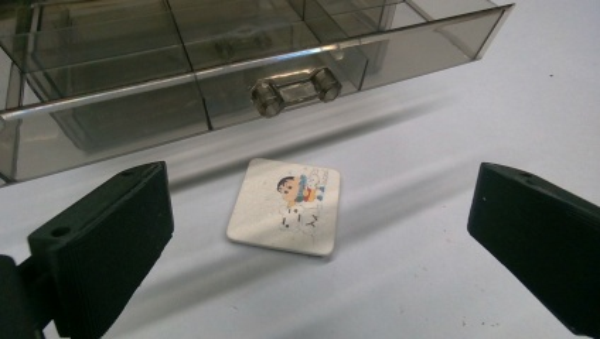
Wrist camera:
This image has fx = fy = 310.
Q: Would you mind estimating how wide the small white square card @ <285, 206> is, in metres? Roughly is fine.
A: 0.06 m
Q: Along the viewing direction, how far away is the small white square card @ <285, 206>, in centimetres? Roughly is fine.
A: 18 cm
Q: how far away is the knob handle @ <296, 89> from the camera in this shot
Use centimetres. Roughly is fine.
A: 12 cm
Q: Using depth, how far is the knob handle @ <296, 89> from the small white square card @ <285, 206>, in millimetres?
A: 76 mm
